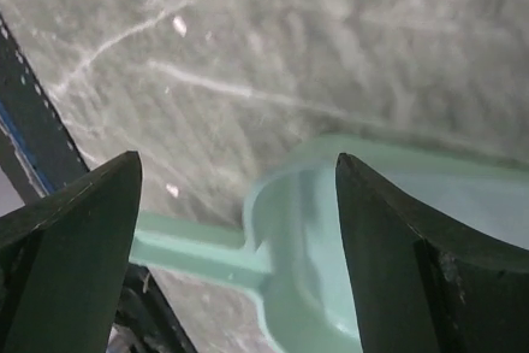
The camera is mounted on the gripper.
Compared with the jaws, the dustpan is off to the right.
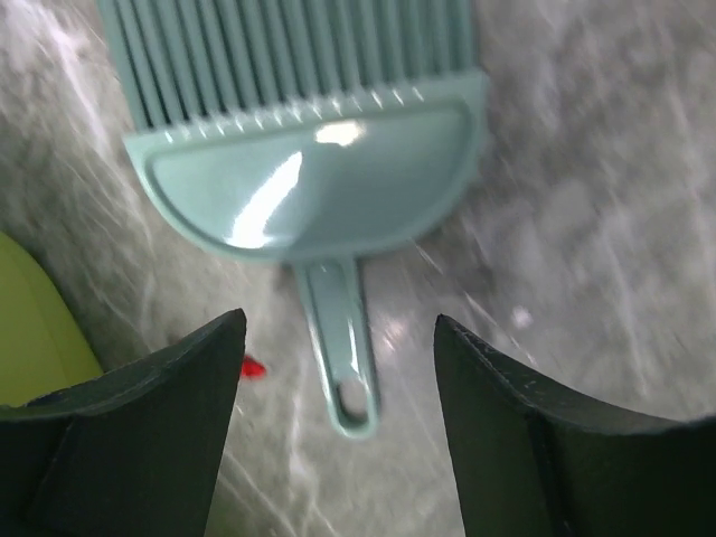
Compared with the jaws, the thin pale teal plastic brush is off to the left.
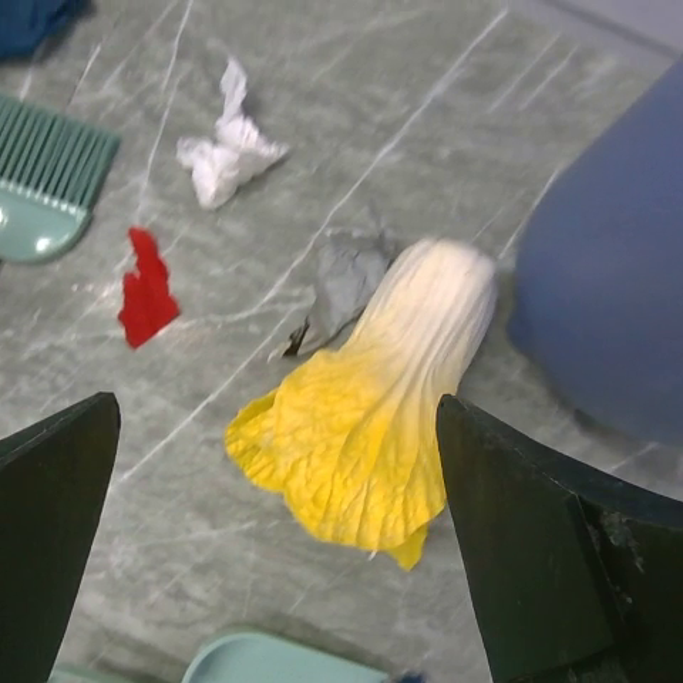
Compared with the jaws, the dustpan at column 235, row 658 is off to the left.
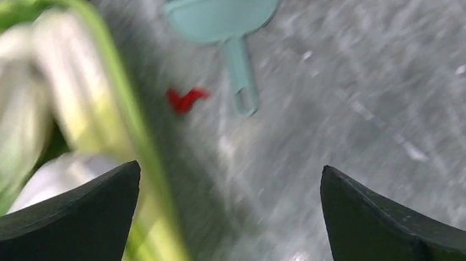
Compared with the jaws, the teal dustpan is off to the left.
